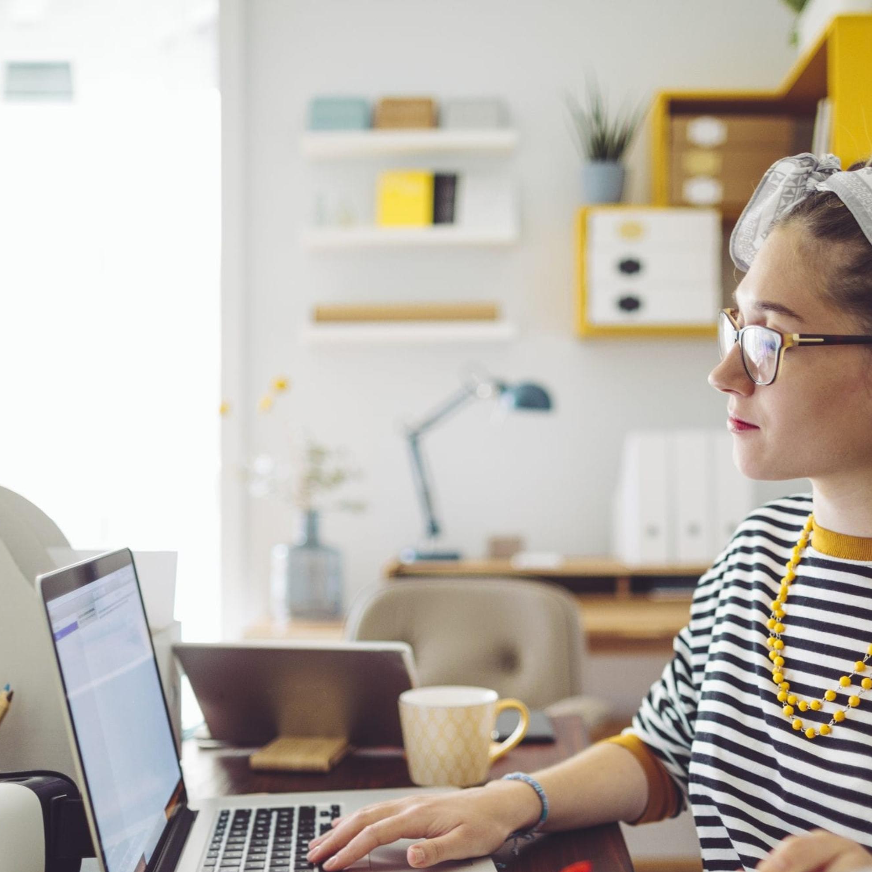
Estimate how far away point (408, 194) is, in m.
3.16
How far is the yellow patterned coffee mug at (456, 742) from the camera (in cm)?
116.3
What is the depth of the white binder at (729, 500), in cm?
297.7
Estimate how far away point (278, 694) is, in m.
1.29
